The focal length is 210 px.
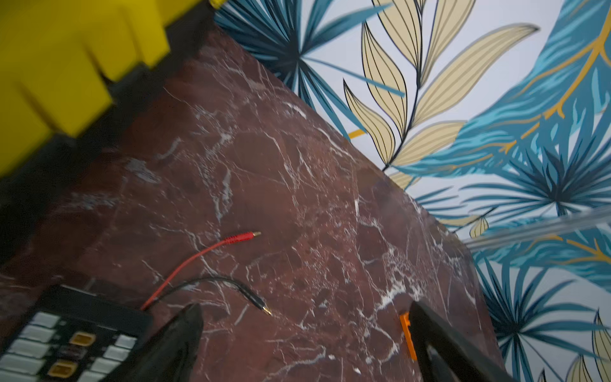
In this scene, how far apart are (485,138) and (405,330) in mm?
435

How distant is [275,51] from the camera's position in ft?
1.310

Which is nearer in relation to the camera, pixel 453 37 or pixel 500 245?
pixel 453 37

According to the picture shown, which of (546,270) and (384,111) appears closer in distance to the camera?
(384,111)

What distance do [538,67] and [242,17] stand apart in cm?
52.4

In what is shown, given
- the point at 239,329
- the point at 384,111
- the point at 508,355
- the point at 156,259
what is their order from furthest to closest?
the point at 508,355, the point at 384,111, the point at 239,329, the point at 156,259

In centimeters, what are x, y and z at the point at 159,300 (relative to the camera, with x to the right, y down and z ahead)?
(-12.6, 9.0, 18.5)

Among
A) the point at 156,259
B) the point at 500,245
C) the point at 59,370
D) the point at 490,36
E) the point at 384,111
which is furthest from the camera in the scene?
the point at 500,245

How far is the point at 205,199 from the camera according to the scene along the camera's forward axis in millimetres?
244

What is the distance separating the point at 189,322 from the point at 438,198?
0.744 m

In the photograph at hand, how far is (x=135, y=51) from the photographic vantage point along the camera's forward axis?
10.6cm

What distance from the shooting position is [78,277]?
0.161m

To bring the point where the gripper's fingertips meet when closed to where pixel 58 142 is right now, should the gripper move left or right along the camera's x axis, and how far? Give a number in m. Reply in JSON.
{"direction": "left", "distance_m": 0.094}

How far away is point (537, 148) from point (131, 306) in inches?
30.63

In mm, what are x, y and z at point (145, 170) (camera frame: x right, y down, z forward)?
(-160, -19, 216)

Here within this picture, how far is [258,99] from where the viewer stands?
0.366 metres

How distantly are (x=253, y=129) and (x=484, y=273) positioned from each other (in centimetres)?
92.4

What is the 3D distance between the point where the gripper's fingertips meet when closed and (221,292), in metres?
0.157

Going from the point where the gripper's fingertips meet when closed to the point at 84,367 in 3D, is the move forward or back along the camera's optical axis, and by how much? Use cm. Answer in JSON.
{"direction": "forward", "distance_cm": 4.1}

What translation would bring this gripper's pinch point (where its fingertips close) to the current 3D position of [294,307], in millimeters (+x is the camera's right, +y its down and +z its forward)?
(-12, 85, 169)

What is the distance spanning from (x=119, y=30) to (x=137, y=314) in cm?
17.3

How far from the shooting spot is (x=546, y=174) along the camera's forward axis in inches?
21.73

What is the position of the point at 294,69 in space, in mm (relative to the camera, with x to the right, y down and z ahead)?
(-20, -223, 421)

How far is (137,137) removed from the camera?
0.732 ft

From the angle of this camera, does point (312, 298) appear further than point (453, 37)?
No

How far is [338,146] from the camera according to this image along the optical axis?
473mm

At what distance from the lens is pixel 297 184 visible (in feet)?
1.142
